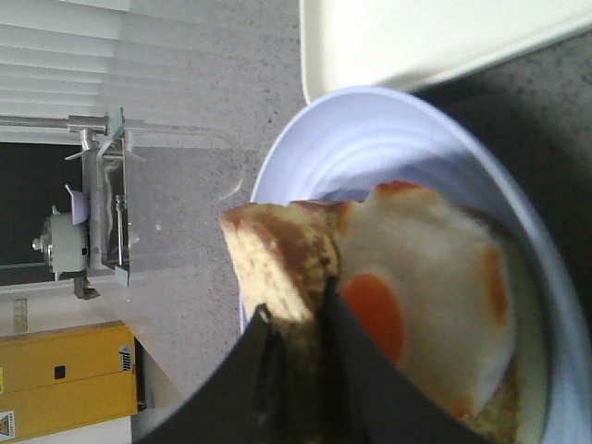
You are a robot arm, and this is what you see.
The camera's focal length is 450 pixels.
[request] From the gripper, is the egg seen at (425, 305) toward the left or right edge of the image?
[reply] Right
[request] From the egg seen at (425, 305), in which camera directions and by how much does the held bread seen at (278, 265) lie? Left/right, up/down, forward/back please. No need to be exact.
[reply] 4 centimetres to the left, then 1 centimetre up, then 2 centimetres back
